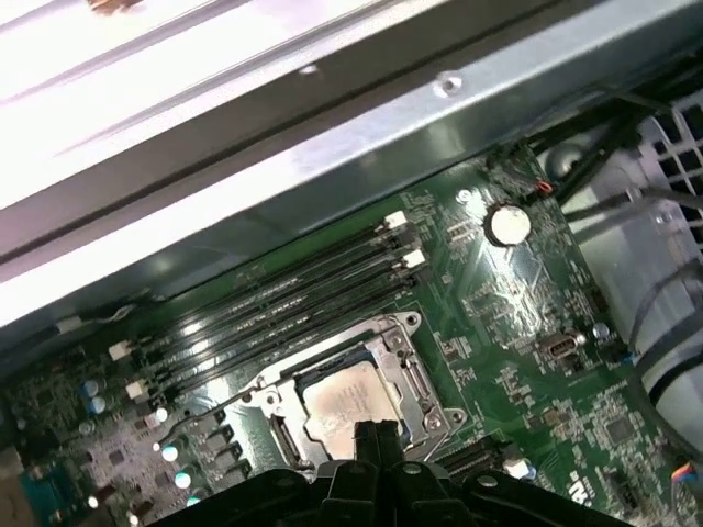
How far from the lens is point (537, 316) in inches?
8.97

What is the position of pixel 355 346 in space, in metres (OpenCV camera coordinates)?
(0.003, 0.039, 0.221)

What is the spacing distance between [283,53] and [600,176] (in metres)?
0.19

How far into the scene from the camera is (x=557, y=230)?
9.00 inches

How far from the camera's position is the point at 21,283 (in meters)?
0.08

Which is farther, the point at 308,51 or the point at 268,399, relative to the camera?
the point at 308,51

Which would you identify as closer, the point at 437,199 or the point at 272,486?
the point at 272,486

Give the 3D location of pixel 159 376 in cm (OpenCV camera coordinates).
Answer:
(-9.6, 5.4, 21.9)

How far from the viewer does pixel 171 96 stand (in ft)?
0.80

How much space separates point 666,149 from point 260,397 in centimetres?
24.8

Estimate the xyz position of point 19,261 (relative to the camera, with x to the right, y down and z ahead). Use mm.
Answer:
(-58, -1, 76)

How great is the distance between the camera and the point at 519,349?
0.746 ft

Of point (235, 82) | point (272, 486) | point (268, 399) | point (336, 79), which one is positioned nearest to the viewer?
point (336, 79)

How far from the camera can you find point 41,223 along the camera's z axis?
74 mm

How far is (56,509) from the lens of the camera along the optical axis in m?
0.22

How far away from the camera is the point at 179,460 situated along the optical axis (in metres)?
0.22

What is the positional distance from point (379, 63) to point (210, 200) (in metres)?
0.04

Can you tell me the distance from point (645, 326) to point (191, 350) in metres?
0.25

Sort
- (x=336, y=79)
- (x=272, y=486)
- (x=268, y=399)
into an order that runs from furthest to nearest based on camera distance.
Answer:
(x=268, y=399)
(x=272, y=486)
(x=336, y=79)

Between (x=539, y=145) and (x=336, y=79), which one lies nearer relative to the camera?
(x=336, y=79)

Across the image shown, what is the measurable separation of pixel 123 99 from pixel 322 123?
0.712 feet

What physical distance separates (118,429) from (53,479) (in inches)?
1.53

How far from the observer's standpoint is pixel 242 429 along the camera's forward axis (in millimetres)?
225
